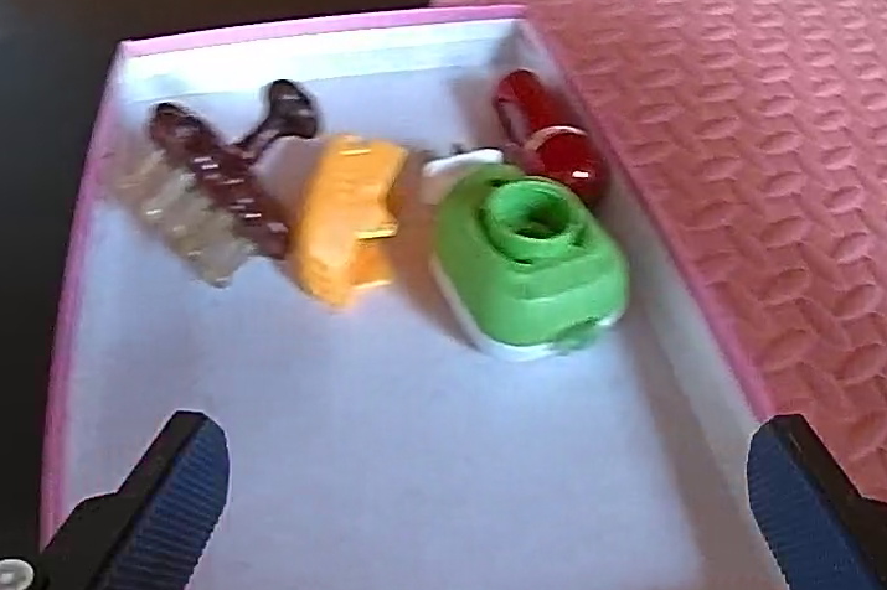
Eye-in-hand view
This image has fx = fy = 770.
(1) Do you think the small orange block near (343, 220) is narrow enough for the gripper fingers if they open to 8 centimeters?
Solution: Yes
(2) For the small orange block near (343, 220) to reach the white tray near (467, 572), which vertical direction in the image does it need to move?
Solution: down
